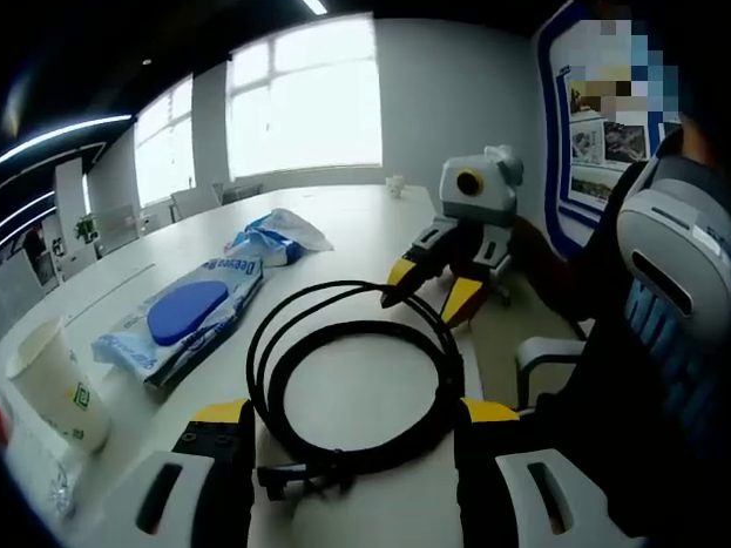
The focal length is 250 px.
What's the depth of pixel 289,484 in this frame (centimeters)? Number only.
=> 8.4
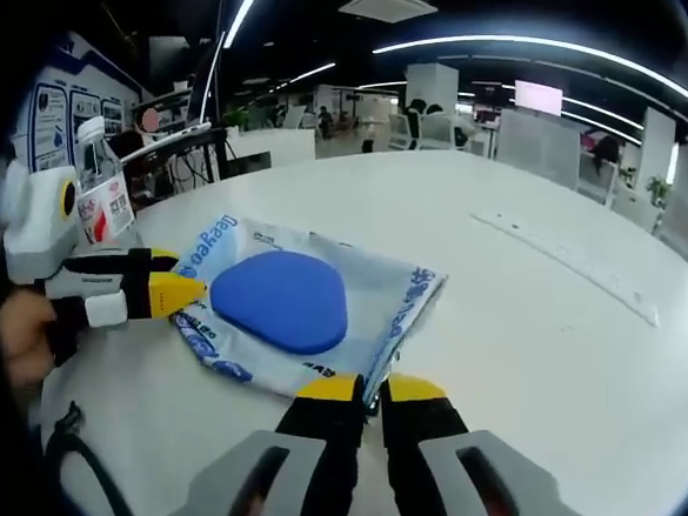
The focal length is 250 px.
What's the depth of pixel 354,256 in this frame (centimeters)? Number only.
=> 18.3
